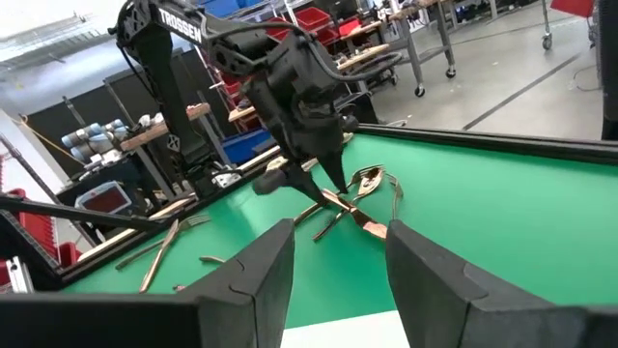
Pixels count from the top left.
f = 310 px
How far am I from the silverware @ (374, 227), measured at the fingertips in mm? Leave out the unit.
285
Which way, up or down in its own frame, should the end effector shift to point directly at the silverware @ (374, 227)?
down
